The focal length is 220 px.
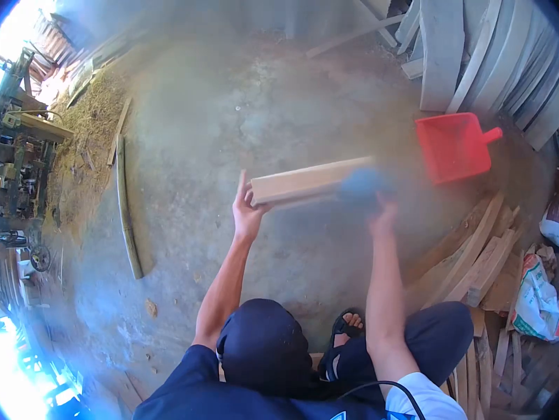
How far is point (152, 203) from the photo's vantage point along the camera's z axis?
0.747 meters

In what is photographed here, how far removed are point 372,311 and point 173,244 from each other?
688mm

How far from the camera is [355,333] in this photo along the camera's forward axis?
57.7cm

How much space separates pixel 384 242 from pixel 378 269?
0.199 ft

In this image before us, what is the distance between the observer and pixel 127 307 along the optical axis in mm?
726

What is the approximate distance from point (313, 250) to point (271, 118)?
476 millimetres

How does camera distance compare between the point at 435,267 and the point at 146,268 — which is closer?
the point at 435,267

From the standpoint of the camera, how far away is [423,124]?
642 mm

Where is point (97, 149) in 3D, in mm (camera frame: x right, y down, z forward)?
(-900, -301, 750)

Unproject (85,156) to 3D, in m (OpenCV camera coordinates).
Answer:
(-0.998, -0.281, 0.741)

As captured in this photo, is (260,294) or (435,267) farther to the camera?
(260,294)

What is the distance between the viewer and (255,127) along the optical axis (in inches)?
28.26

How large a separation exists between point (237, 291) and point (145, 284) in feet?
1.826

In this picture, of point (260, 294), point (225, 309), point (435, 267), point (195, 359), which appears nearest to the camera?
point (195, 359)

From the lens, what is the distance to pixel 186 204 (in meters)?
0.729

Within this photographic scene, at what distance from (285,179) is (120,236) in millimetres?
797

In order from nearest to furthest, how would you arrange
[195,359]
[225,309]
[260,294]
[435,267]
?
[195,359] → [225,309] → [435,267] → [260,294]

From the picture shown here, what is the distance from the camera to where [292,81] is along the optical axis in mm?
718

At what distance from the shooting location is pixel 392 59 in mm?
669

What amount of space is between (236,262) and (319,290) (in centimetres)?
34.1

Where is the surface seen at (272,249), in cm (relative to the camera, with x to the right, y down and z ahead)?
(-2.4, 12.6, 68.8)

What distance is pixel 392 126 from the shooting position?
2.221 ft
